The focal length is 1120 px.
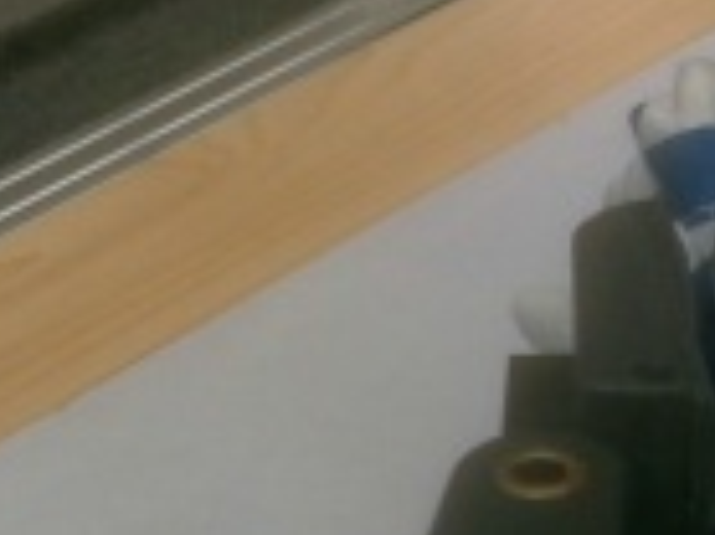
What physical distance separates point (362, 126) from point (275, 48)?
35.23 inches

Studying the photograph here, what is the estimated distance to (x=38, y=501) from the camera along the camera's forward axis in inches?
14.51

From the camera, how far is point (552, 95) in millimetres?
447

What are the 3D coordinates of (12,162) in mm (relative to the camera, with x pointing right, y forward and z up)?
(-362, 1300, 116)

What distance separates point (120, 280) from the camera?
0.43 metres

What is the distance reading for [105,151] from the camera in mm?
1278

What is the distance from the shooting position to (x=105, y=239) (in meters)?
0.45

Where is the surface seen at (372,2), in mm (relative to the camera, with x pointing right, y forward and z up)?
(23, 1343, 316)

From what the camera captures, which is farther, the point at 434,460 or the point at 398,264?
the point at 398,264

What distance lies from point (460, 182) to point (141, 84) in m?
0.98

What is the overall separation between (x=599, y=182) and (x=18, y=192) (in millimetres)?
976

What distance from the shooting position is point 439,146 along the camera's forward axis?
1.453 ft

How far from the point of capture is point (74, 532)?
0.36 metres

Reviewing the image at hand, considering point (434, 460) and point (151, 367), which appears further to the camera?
point (151, 367)

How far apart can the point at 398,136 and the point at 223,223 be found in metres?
0.07

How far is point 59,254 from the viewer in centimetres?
44.7
